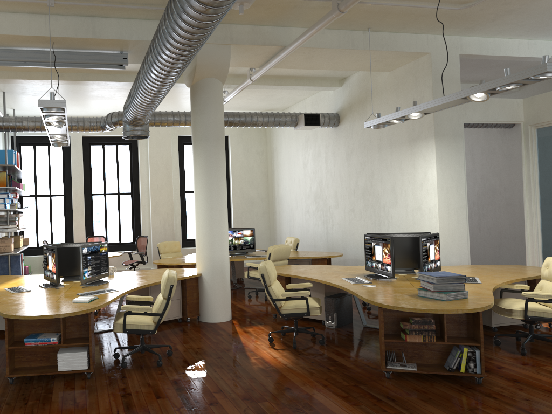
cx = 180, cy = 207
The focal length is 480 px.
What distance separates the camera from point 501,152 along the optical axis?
11.9 metres

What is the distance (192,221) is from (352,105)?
513 inches

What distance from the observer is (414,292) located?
507cm

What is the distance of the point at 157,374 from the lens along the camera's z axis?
16.3ft

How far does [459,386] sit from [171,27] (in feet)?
14.0

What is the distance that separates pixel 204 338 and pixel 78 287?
180 centimetres

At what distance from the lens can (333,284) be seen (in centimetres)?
587

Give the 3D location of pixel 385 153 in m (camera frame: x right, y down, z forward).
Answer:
(3.87, -1.00, 9.01)

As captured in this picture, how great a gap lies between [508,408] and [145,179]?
10794 millimetres

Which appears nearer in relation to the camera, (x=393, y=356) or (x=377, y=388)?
(x=377, y=388)

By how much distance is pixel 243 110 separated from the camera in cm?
1312

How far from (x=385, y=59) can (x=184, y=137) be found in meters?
7.01

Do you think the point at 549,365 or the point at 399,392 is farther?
the point at 549,365

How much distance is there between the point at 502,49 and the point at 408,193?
9.31ft

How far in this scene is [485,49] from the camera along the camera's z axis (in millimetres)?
8017

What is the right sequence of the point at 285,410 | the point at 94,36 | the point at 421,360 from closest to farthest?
the point at 285,410
the point at 421,360
the point at 94,36

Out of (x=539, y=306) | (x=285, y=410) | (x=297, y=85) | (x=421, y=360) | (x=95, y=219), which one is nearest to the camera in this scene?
(x=285, y=410)

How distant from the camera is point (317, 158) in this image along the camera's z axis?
11.5 m

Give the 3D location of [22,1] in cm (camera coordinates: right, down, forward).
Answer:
(-198, -257, 597)

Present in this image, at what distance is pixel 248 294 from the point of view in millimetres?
9072

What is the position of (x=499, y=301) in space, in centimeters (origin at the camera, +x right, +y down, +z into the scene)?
(373, 110, 559)

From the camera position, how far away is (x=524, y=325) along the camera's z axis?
246 inches

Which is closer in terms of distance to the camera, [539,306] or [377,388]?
[377,388]
